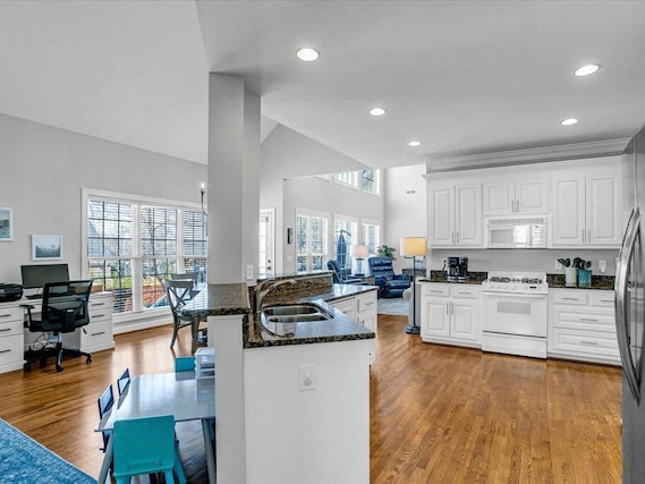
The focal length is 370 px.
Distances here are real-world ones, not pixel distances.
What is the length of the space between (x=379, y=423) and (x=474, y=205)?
335 centimetres

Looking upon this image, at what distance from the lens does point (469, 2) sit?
6.24 ft

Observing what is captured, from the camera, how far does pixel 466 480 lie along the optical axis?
6.88 ft

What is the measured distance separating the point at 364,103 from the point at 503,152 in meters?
2.70

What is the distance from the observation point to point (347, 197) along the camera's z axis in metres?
10.0

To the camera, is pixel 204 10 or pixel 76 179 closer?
pixel 204 10

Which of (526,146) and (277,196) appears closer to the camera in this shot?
(526,146)

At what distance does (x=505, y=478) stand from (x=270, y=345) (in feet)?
5.22

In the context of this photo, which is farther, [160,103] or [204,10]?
[160,103]

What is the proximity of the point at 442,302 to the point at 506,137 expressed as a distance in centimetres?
223

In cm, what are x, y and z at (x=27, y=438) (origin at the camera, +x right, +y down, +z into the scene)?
(-204, 136, 268)

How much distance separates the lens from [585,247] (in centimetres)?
442

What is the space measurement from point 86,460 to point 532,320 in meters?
4.47

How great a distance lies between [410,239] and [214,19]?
14.0 ft

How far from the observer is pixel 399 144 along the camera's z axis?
4817 mm

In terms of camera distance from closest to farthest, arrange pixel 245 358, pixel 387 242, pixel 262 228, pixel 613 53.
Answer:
pixel 245 358
pixel 613 53
pixel 262 228
pixel 387 242

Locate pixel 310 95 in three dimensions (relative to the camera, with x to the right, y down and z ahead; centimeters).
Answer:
(-10, -126, 323)

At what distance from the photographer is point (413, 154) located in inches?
210

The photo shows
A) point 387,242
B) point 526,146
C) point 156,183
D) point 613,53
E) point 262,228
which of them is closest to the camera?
point 613,53

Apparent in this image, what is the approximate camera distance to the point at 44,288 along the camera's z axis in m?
4.15

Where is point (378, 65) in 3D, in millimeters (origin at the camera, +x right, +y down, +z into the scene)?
(398, -1255, 2634)

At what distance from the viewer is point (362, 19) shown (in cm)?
209

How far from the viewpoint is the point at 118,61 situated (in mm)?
4341
